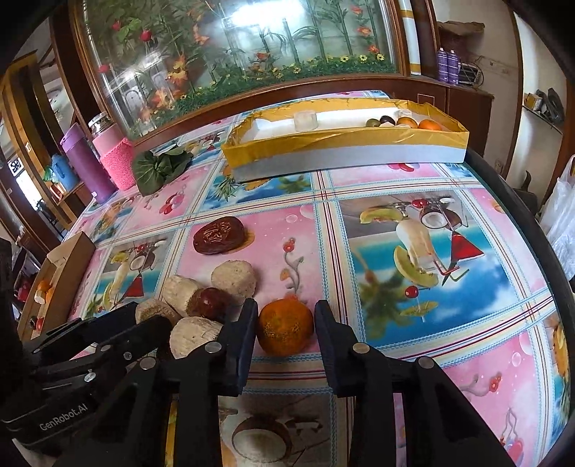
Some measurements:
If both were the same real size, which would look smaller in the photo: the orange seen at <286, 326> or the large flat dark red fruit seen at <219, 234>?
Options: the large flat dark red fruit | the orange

the large flat dark red fruit

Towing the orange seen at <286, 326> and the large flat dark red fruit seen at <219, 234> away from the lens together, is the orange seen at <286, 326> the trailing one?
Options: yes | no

yes

